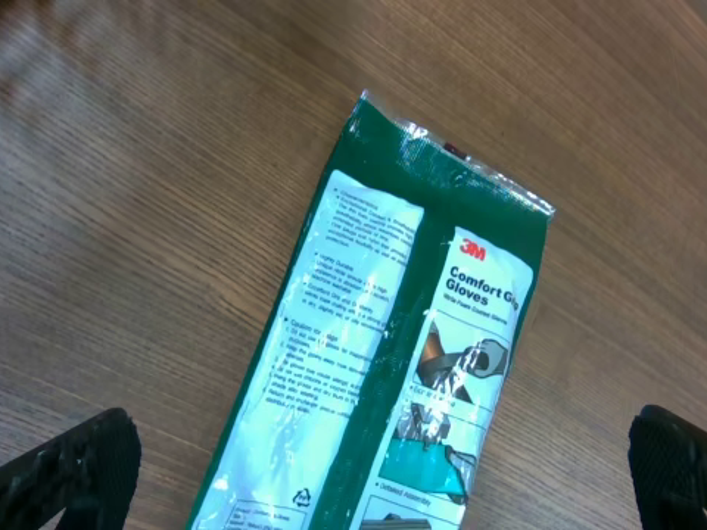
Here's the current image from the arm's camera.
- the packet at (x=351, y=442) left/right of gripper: left
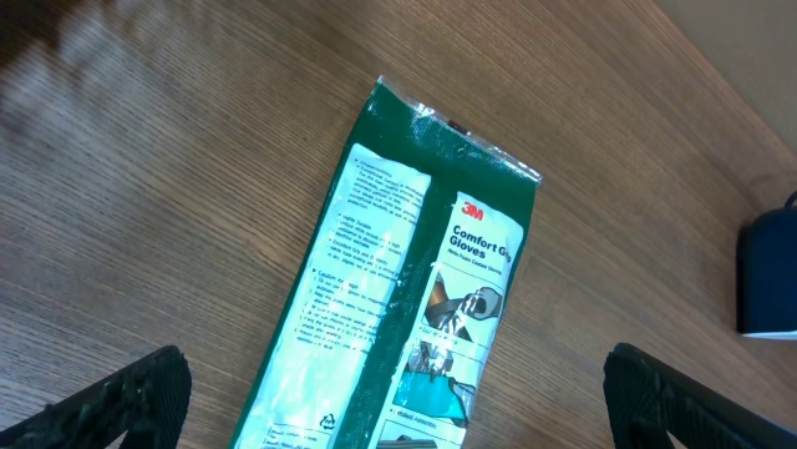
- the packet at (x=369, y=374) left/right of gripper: left
